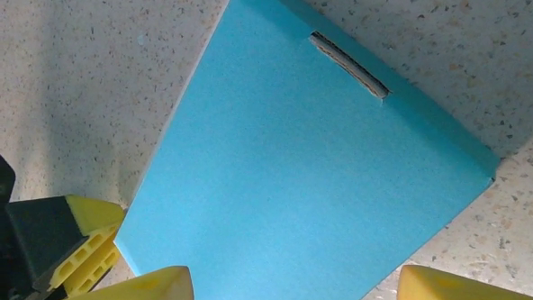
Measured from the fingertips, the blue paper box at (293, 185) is six centimetres away.
